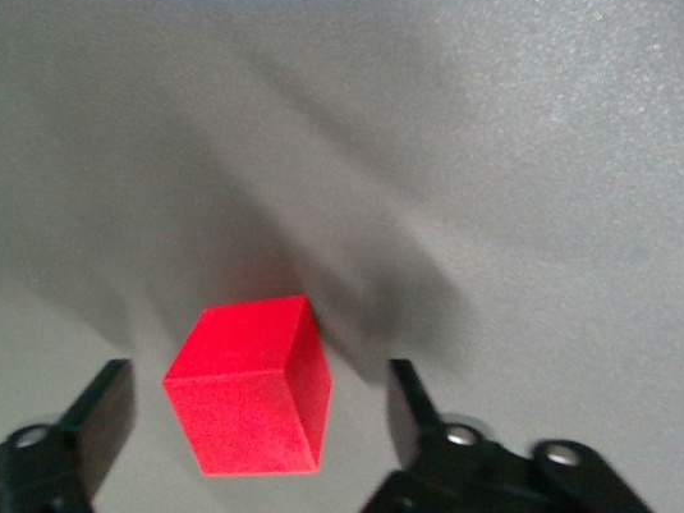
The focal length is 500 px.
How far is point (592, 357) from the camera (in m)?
0.14
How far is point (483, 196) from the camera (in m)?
0.13
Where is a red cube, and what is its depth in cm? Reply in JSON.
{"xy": [249, 388], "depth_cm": 12.6}
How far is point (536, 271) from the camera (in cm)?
13.8
